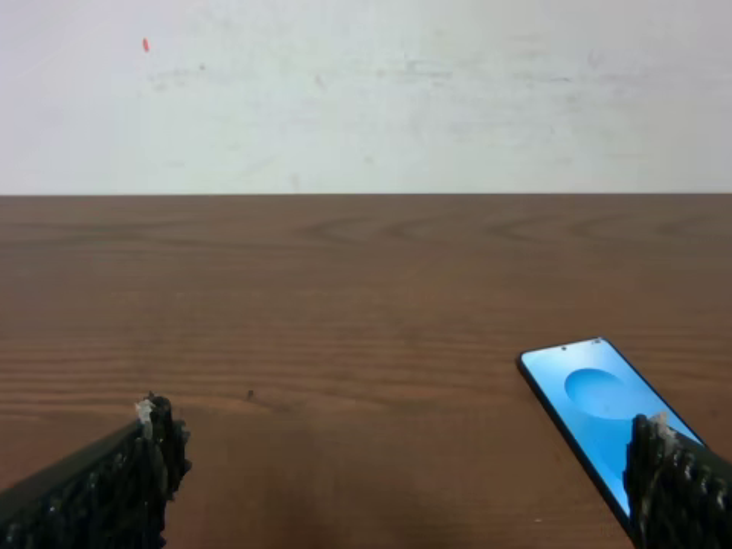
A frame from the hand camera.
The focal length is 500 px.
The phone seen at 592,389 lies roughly 262 mm from the fingertips.
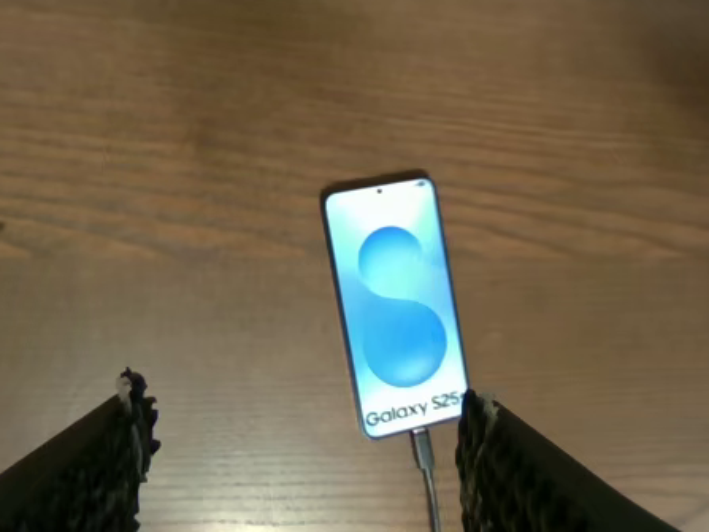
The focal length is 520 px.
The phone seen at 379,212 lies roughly 237 mm from the fingertips.
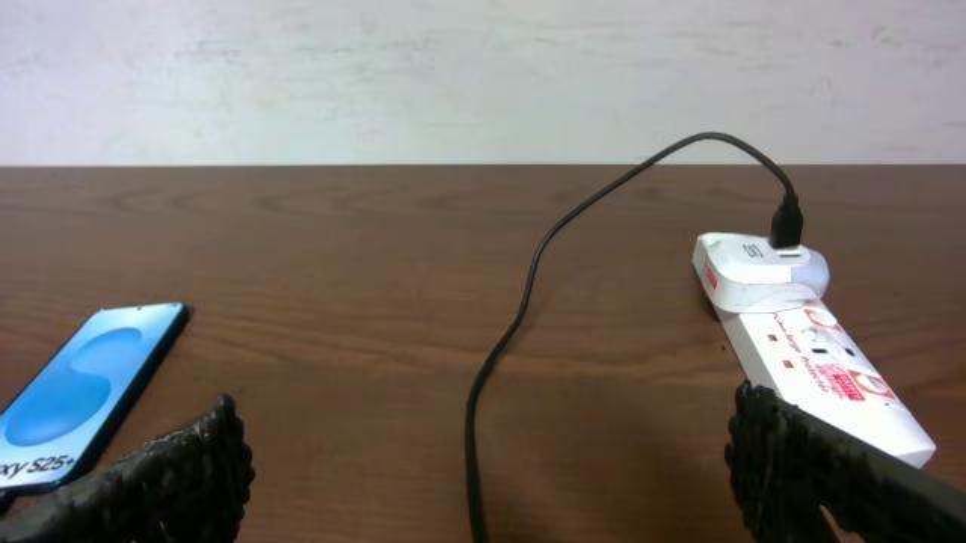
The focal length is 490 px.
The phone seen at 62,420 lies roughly 324 mm from the fingertips.
